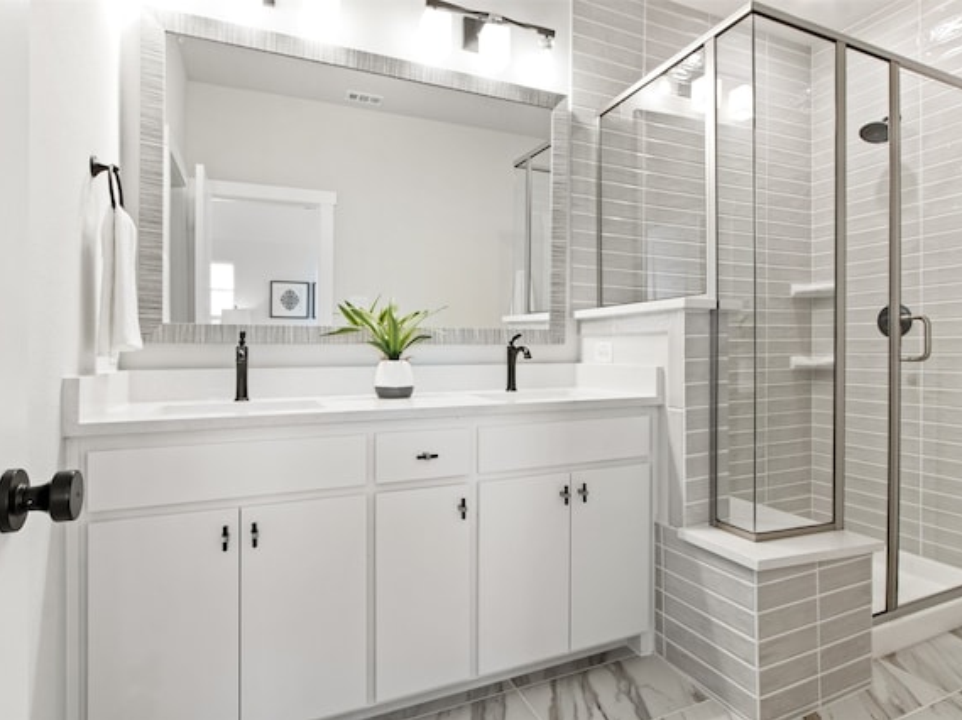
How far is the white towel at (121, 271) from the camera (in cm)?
158.4
